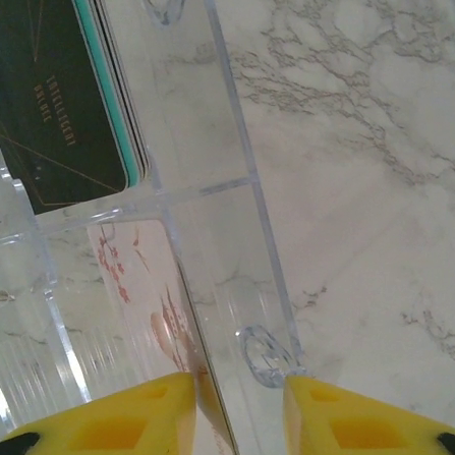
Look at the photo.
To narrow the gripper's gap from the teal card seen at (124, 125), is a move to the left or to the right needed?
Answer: left
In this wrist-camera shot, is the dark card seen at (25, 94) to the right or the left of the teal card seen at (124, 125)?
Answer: left
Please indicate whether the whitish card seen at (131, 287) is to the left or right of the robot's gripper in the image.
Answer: left
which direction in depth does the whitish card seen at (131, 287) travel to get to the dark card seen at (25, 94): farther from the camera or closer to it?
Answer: closer
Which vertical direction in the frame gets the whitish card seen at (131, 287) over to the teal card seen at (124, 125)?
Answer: up
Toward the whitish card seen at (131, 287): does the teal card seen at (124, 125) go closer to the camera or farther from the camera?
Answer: farther
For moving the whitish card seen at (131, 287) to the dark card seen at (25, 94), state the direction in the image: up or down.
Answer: up
